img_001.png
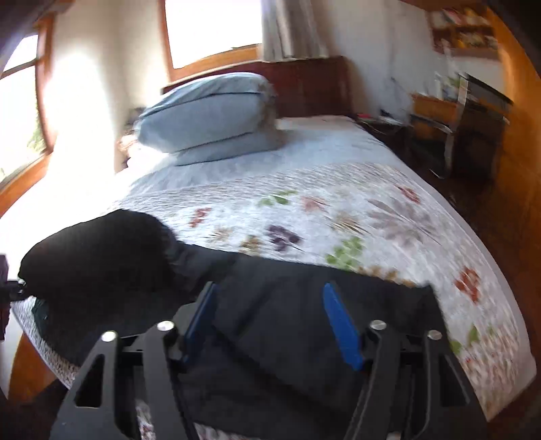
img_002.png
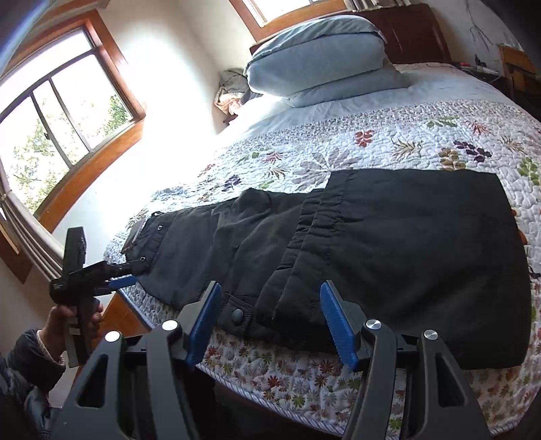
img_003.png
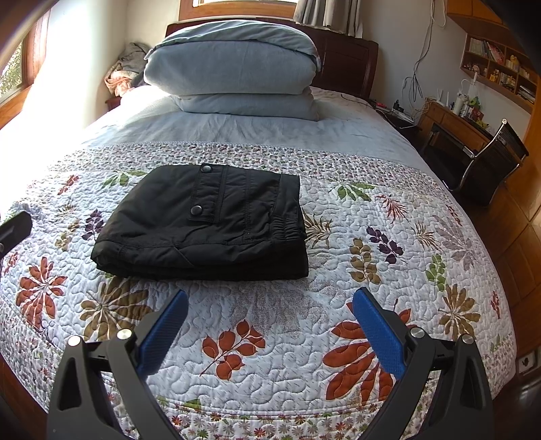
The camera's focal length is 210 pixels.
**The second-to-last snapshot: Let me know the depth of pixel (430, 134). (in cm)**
Somewhere near 30.1 centimetres.

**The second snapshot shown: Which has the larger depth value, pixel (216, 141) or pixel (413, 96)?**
Farther: pixel (216, 141)

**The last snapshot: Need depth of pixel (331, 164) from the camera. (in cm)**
Pixel (331, 164) sits about 53.7 centimetres away.

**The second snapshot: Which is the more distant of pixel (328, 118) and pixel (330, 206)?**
Pixel (328, 118) is farther.

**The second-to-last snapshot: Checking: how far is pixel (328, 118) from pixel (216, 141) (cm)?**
Estimated: 69.9 centimetres.

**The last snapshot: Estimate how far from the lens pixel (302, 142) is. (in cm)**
62.3 centimetres, roughly.

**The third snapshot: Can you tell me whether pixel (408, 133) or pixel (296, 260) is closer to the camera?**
Pixel (296, 260), I think.

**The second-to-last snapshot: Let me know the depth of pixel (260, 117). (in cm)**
The camera is 105.2 centimetres from pixel (260, 117).

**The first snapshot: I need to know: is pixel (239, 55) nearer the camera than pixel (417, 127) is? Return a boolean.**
false

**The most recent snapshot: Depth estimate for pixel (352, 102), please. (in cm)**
110.7 centimetres, roughly.

